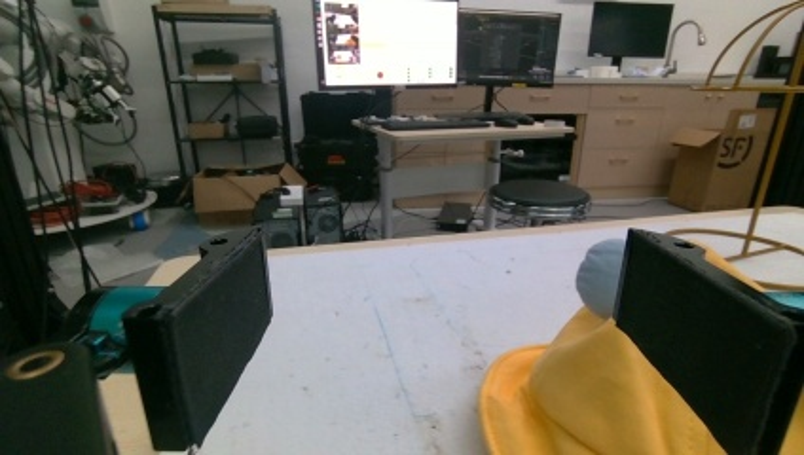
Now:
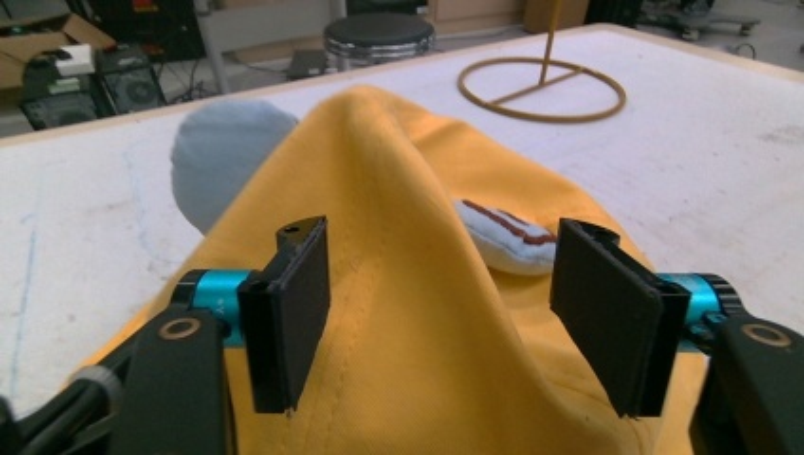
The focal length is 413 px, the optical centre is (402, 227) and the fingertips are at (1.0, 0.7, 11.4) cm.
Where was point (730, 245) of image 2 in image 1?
out of view
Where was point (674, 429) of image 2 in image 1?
out of view
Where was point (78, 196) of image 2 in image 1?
[392, 289]
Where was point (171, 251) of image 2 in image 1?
[474, 335]
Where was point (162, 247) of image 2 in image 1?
[466, 332]
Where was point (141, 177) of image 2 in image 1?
[430, 283]
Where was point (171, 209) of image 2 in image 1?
[461, 308]
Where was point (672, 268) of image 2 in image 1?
out of view
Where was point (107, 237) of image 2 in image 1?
[424, 319]
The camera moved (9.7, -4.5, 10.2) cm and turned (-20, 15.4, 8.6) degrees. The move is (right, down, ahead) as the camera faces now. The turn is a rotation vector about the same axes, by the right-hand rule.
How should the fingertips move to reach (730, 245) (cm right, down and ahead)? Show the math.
Match in image 1: out of view, so can't triangulate
Estimated depth: about 22.8 cm
Right of the camera: about 18.4 cm
Down from the camera: about 1.0 cm
Offset = (right, down, depth) - fingertips = (18.4, 1.0, 22.8) - (1.0, 0.7, 11.4) = (17.4, 0.3, 11.4) cm
Is that point where the fingertips would close? no
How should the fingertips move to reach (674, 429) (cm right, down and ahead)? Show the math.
Match in image 1: out of view, so can't triangulate
Estimated depth: about 14.2 cm
Right of the camera: about 9.5 cm
Down from the camera: about 7.0 cm
Offset = (right, down, depth) - fingertips = (9.5, 7.0, 14.2) - (1.0, 0.7, 11.4) = (8.5, 6.3, 2.8) cm
Is that point where the fingertips would close? no
